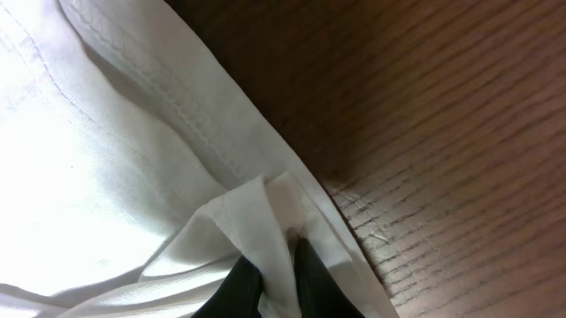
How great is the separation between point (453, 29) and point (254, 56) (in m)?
0.055

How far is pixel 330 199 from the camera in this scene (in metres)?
0.093

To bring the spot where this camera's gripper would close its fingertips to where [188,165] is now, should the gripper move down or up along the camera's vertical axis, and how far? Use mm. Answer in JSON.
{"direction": "up", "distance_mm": 32}

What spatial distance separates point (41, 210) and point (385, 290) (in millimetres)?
122

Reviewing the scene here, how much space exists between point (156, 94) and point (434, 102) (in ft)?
0.266

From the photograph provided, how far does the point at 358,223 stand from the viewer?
95 mm

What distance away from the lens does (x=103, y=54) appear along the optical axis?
0.263 feet

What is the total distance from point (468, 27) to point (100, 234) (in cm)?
13.1

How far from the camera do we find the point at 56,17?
7.8 centimetres

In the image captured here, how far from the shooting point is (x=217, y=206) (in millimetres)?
92

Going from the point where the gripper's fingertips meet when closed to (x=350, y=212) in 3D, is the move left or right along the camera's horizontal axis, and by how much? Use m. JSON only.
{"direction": "right", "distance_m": 0.023}

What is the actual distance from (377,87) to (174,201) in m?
0.072

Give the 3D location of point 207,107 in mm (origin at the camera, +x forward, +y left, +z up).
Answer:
(85, 21, 15)

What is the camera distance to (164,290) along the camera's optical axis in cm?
10.2

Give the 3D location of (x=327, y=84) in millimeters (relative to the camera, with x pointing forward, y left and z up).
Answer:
(83, -14, 21)

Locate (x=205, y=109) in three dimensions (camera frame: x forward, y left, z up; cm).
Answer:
(8.5, 2.2, 1.4)

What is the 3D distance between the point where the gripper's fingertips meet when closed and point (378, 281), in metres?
0.036

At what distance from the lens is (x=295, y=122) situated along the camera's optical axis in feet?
0.282

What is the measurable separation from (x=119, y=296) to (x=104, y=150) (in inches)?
2.21

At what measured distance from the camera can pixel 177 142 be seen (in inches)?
3.45

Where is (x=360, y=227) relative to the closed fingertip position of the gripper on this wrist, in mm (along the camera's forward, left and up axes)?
(1, -27, 12)

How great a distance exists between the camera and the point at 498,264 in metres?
0.098
